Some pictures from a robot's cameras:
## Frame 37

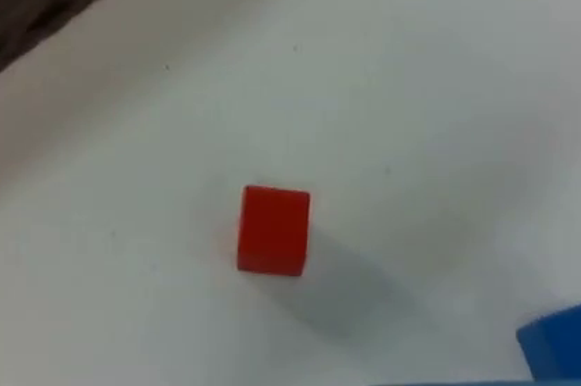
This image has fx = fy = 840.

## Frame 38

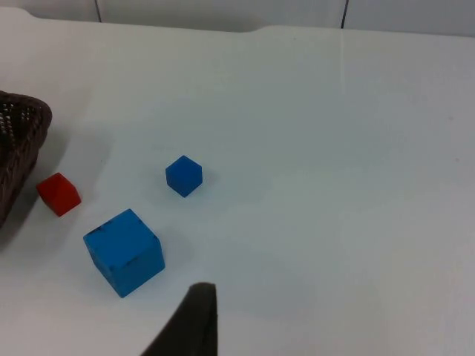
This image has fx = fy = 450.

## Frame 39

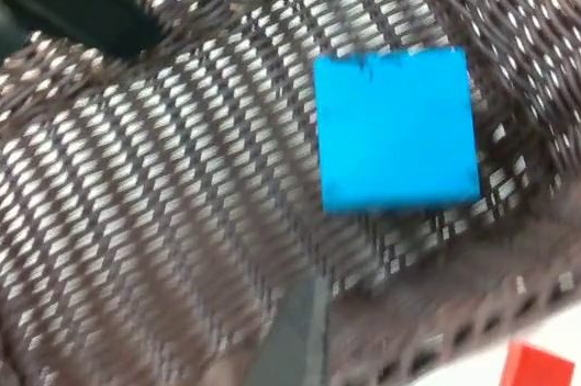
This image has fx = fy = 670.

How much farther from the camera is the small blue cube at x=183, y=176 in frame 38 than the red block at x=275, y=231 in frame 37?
5.4 inches
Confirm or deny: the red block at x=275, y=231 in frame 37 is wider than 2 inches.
No
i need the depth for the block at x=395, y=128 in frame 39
8.6 inches
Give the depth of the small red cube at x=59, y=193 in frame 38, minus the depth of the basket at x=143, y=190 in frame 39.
4.7 inches
